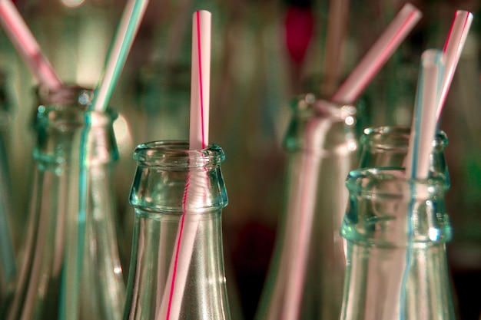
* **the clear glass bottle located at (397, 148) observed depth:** 31 centimetres
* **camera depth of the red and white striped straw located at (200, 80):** 28 centimetres
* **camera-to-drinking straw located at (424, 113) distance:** 26 centimetres
